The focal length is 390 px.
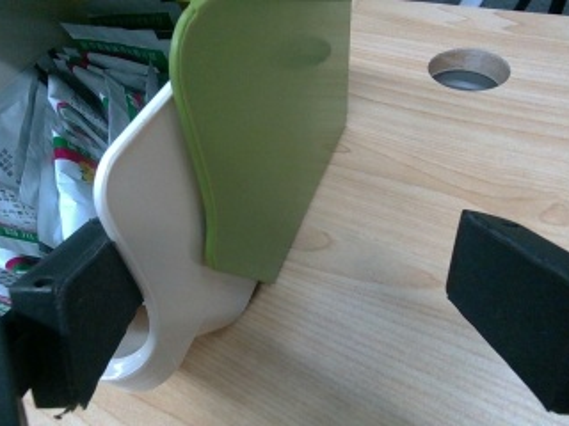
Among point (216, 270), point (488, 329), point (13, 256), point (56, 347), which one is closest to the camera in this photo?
point (56, 347)

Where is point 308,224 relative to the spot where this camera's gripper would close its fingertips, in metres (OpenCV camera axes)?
(0.011, 0.000, 0.088)

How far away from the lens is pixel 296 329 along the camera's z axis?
0.17m

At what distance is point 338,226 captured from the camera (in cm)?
19.8

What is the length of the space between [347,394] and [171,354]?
78 mm

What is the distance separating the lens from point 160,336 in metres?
0.09

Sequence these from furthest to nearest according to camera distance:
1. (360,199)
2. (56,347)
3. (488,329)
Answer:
(360,199) → (488,329) → (56,347)

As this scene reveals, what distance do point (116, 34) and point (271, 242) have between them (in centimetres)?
12.7

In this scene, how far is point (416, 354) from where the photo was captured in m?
0.16

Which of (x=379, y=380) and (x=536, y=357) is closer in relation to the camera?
(x=536, y=357)

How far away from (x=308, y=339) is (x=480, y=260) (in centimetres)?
9.3

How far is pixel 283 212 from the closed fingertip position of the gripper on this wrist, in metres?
0.06

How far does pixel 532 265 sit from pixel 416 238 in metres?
0.12

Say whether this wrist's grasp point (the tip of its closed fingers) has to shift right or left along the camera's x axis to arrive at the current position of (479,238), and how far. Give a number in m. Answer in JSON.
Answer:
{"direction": "right", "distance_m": 0.042}

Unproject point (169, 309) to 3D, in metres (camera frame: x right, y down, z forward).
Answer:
(-0.029, 0.024, 0.095)

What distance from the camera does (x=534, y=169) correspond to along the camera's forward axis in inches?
8.25

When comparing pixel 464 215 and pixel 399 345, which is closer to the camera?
pixel 464 215

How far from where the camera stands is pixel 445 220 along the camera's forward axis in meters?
0.20

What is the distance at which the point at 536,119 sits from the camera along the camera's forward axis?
0.761 feet

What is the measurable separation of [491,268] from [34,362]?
0.09m

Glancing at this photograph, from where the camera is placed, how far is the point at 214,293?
0.13 meters

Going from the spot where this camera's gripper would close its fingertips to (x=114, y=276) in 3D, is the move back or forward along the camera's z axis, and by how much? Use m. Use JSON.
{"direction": "back", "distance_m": 0.037}

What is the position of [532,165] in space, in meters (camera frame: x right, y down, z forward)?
(0.130, -0.025, 0.211)

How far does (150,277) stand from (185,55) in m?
0.05

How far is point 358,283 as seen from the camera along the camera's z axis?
178 millimetres

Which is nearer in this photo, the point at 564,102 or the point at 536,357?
the point at 536,357

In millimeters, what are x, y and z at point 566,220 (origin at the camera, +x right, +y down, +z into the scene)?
(131, 4, 189)
